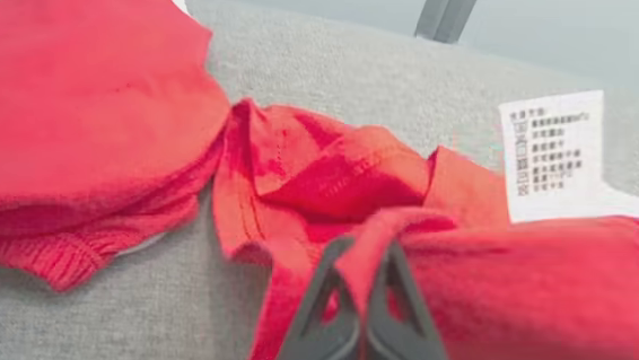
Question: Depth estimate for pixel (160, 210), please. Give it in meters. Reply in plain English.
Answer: The camera sees pixel (160, 210) at a depth of 0.207 metres.

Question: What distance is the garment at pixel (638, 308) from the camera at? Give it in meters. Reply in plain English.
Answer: The garment at pixel (638, 308) appears at a camera distance of 0.136 metres.

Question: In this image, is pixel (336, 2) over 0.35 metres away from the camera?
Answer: Yes

